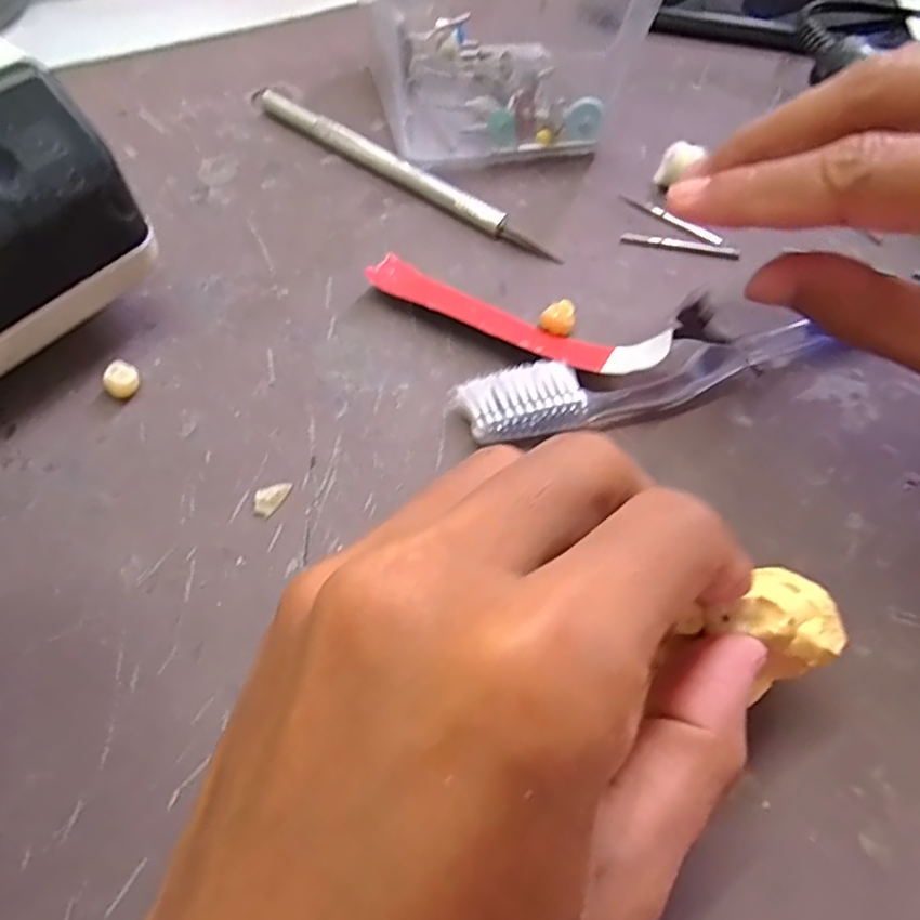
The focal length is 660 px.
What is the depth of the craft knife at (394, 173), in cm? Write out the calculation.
Edge pixels: (256, 95), (558, 257)
Actual size parallel to the image plane ≈ 13.0 cm
Size in the image = √((558 − 256)² + (257 − 95)²) = 343 px
Depth = focal length × actual size ÷ size in the image = 660 × 13.0 ÷ 343 = 25.0 cm
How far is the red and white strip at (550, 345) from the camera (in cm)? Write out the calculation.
Edge pixels: (364, 275), (700, 327)
Actual size parallel to the image plane ≈ 11.1 cm
Size in the image = √((700 − 364)² + (327 − 275)²) = 340 px
Depth = focal length × actual size ÷ size in the image = 660 × 11.1 ÷ 340 = 21.5 cm
